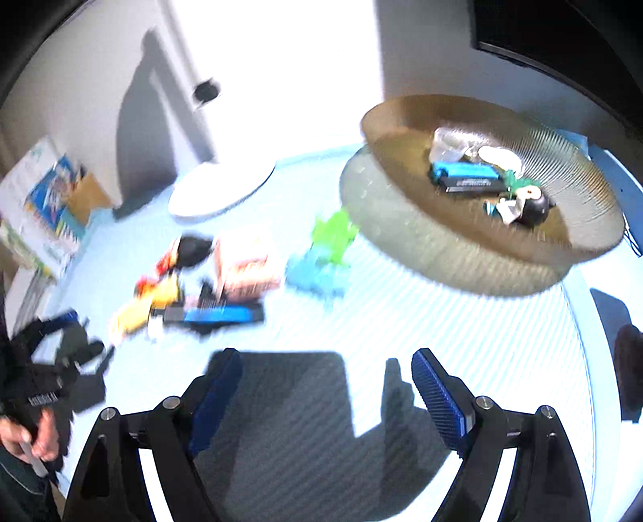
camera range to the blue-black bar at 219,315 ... 0.155 metres
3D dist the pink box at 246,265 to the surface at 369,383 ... 0.119 metres
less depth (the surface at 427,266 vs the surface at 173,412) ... The surface at 173,412
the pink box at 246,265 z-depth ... 0.179 metres
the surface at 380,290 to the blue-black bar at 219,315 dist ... 0.112 metres
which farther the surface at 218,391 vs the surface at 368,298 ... The surface at 368,298
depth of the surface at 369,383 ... 0.138 metres
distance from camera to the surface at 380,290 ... 0.172 metres
